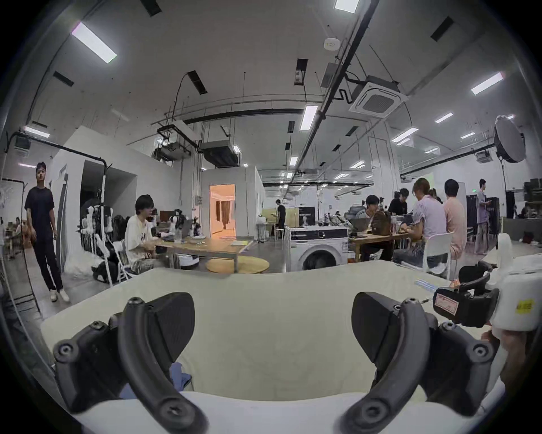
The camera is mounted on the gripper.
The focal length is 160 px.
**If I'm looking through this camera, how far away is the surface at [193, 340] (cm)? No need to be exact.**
Approximately 38 centimetres.

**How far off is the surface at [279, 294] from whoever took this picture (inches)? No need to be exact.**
Approximately 31 inches.

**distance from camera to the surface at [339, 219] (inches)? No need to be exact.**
Approximately 69 inches.

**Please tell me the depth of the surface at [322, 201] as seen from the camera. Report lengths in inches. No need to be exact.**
Approximately 335 inches.

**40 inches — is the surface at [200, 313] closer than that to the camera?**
Yes.

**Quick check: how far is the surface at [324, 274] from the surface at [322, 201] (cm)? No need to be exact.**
Approximately 797 centimetres.

